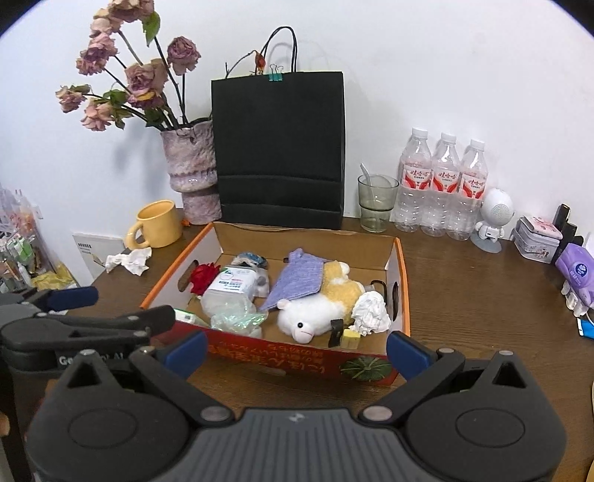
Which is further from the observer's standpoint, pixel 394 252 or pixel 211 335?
pixel 394 252

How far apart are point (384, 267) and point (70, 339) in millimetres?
462

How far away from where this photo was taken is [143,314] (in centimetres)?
15.9

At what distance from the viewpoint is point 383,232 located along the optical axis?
591 mm

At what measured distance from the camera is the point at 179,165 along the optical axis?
0.534 m

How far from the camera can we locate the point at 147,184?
0.748m

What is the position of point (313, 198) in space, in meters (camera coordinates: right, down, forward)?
(0.030, -0.133, 0.525)

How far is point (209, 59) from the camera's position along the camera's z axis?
48.0 centimetres

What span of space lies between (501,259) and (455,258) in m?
0.132

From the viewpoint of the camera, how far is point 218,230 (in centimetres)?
50.5

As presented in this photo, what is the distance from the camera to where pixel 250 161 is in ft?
1.676

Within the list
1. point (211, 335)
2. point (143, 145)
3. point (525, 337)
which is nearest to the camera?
point (211, 335)

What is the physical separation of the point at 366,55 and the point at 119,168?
0.800 metres

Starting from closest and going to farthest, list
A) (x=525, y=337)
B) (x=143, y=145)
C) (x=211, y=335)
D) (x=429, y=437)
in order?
(x=429, y=437) < (x=211, y=335) < (x=525, y=337) < (x=143, y=145)

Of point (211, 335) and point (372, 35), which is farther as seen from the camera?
point (372, 35)

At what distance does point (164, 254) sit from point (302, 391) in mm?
425

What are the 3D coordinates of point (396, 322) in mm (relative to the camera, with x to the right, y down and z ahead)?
(126, 70, 332)

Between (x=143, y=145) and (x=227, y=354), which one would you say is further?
(x=143, y=145)

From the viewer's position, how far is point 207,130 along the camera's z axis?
52.0 cm

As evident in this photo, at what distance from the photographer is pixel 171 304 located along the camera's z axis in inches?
15.18

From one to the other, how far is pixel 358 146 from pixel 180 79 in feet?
1.518

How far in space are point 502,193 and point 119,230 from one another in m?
1.227

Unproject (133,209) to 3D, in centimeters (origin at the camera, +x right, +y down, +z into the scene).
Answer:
(-57.4, -20.1, 82.7)
